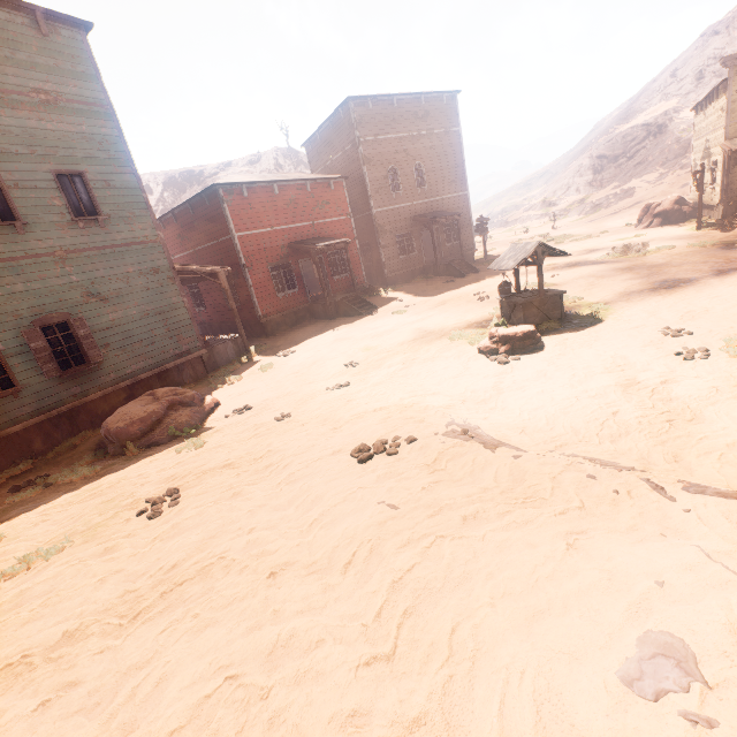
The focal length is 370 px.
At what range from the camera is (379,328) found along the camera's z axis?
48.5 feet

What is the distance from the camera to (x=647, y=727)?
1.10 m

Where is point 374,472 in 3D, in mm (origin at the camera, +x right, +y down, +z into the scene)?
(71, 1171, 4141)

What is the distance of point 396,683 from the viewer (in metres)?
1.58

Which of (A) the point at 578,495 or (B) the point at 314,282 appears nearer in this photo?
(A) the point at 578,495

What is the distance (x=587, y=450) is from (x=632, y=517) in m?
3.49

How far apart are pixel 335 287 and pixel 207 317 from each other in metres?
7.75

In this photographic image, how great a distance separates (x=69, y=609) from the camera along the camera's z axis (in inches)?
123

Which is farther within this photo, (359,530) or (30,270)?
(30,270)

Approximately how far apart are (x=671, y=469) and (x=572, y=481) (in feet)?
9.41

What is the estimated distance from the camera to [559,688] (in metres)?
1.32

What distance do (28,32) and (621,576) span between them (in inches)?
646

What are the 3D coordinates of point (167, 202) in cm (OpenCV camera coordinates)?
(-3129, -2591, 5738)

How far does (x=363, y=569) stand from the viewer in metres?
2.46

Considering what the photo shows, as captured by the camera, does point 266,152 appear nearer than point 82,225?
No

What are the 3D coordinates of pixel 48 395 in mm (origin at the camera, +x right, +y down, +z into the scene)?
(-8787, 744, 10133)

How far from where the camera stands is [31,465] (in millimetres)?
9461

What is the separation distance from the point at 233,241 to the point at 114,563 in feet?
51.8

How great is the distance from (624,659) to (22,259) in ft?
44.7

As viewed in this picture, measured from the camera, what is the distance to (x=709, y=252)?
48.5ft

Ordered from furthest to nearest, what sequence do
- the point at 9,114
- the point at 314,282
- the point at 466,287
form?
the point at 314,282, the point at 466,287, the point at 9,114

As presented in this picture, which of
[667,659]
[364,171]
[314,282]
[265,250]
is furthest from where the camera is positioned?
[314,282]

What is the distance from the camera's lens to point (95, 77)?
11.1 metres
